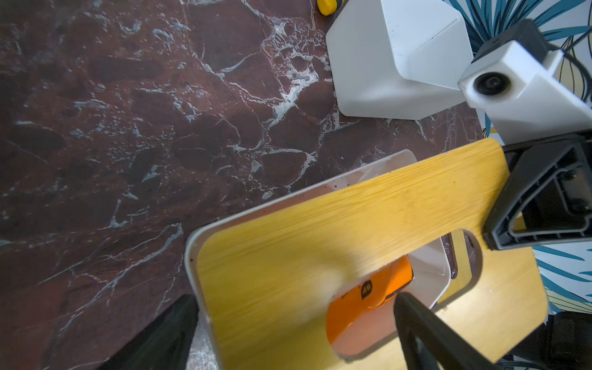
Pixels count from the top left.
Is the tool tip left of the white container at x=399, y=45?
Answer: Yes.
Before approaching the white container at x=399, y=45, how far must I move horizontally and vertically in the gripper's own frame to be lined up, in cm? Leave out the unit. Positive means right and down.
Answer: 18, -13
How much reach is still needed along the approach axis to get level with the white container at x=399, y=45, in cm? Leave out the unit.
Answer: 36
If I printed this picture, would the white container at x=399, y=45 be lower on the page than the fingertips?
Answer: No.
